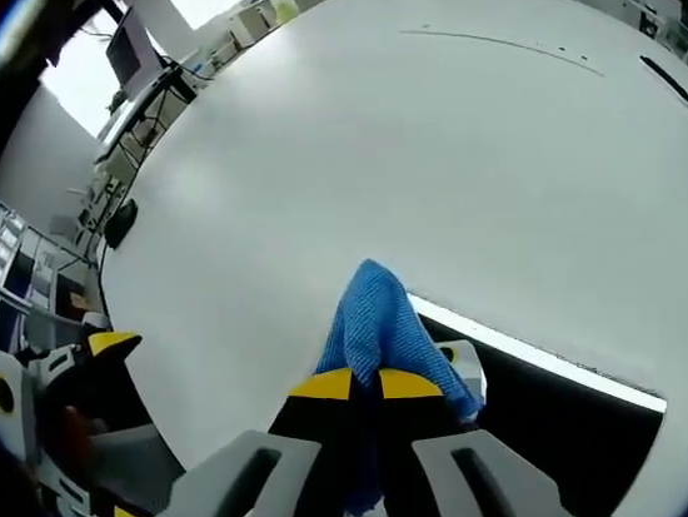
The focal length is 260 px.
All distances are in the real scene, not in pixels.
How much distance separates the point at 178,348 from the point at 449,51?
0.41m

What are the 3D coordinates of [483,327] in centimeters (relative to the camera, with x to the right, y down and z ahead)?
(6.9, 3.5, 11.5)

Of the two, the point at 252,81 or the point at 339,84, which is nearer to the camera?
the point at 339,84

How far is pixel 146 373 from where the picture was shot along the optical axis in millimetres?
195

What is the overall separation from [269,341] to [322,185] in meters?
0.12

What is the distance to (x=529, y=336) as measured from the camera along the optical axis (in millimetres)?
107

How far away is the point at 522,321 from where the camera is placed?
111mm

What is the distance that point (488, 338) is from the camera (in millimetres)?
112

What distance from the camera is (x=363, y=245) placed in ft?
0.53

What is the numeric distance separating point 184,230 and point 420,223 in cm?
23.7

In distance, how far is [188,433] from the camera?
155 mm

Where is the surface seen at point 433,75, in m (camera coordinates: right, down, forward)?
(0.087, -0.179, 0.201)

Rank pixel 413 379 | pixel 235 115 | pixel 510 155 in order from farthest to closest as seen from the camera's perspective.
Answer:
pixel 235 115 > pixel 510 155 > pixel 413 379

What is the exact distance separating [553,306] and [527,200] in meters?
0.07

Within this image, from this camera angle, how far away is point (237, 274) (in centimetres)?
19.0

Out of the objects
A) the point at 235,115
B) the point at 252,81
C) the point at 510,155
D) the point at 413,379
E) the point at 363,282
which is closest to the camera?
the point at 413,379

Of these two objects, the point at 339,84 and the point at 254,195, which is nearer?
the point at 254,195

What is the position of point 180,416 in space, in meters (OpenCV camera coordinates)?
(-0.141, 0.137, 0.164)

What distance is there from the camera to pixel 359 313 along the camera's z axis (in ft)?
0.35

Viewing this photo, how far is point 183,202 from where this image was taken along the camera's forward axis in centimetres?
27.1

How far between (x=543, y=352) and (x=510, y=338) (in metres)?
0.02

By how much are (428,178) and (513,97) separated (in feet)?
0.42
